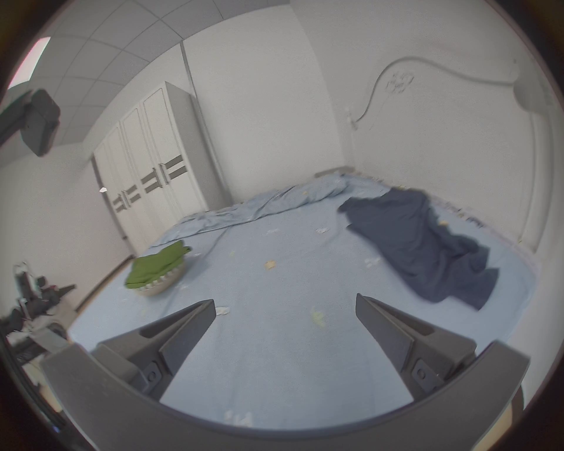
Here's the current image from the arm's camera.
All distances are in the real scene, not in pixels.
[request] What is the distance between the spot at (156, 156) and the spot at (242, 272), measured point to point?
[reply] 1.68 m.
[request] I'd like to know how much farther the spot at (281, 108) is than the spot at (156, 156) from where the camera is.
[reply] 0.25 m.
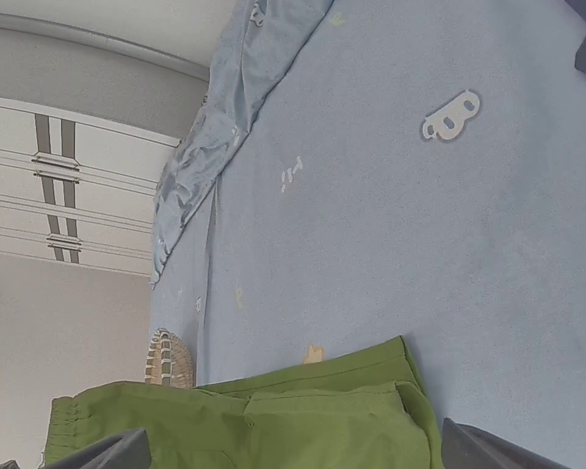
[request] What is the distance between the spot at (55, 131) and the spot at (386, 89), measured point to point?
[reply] 1.46 m.
